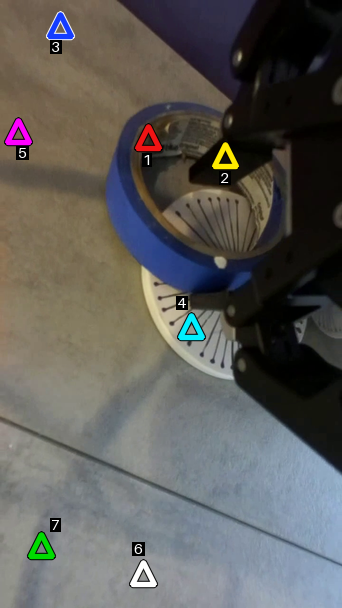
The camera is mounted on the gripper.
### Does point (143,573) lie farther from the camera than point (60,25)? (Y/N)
N.

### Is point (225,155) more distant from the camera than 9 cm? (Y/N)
Y.

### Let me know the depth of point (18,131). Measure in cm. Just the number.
16.0

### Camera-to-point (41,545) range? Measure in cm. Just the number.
12.6

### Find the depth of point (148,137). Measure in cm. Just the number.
16.4

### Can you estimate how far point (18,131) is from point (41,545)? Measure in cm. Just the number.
17.1

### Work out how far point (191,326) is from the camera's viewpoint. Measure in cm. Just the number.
17.0

